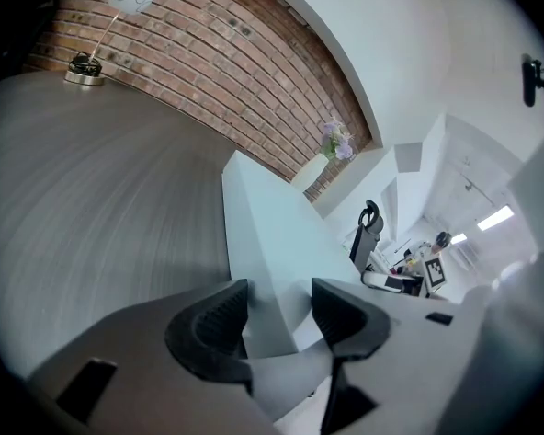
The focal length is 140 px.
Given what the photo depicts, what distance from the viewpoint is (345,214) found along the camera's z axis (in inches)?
44.22

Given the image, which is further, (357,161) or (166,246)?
(357,161)

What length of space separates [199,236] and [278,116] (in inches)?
28.46

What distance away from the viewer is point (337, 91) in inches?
22.70

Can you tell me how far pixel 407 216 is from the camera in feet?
7.69

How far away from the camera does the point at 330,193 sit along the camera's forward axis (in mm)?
1075

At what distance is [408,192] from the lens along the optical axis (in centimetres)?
147.1

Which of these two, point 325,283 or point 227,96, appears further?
point 227,96

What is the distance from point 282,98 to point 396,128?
0.90 metres

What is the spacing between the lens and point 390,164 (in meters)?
0.87

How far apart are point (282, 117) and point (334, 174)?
2.084 ft

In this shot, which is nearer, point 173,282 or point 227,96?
point 173,282

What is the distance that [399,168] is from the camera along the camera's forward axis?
37.02 inches

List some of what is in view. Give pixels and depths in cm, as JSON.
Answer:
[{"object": "folder", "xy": [261, 223], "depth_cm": 12.7}]

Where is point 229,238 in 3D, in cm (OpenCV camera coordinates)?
(-4.9, 2.5, 15.7)

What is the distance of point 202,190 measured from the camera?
0.714 ft

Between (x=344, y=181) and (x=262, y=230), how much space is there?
1101mm

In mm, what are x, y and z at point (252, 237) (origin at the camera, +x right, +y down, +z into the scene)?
(-17, 18, 120)
